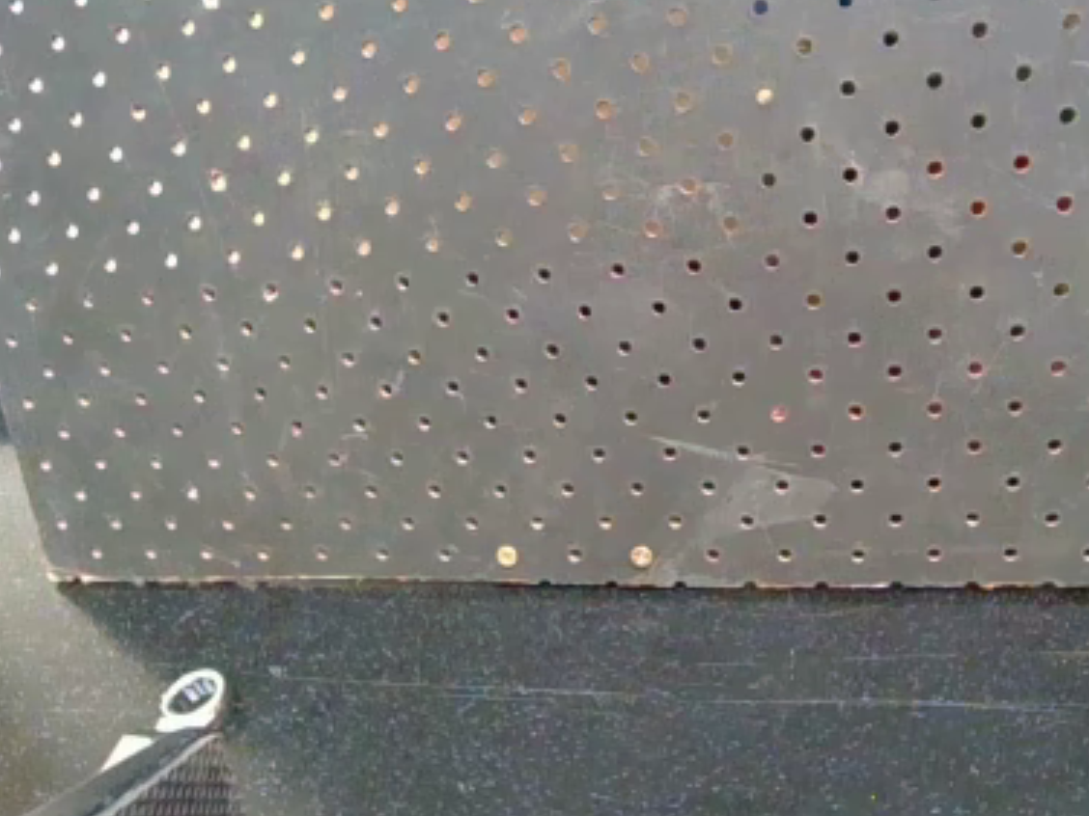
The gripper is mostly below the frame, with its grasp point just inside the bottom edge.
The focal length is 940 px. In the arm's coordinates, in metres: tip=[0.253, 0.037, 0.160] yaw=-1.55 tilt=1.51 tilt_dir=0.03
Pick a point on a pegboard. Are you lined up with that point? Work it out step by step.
Pegboard: at (548, 256)
Where the gripper would land, going straight down: below the picture
Gap right in the picture ≈ -0.058 m
Gap up in the picture ≈ 0.236 m
Picture right, in the arm's axes = (cos(yaw), sin(yaw)) = (cos(-1.55), sin(-1.55)) = (0.021, -1.000)
Picture up, in the arm's axes = (-sin(yaw), cos(yaw)) = (1.000, 0.021)
Move = gap right × picture right + gap up × picture up = -0.058 × (0.021, -1.000) + 0.236 × (1.000, 0.021) = (0.235, 0.063) m
Goal = tip + move = (0.253, 0.037) + (0.235, 0.063) = (0.488, 0.100) m
Length of the move = √(0.235² + 0.063²) = 0.243 m
Lined up (within 0.02 m)? 0.243 ≥ 0.02, so no
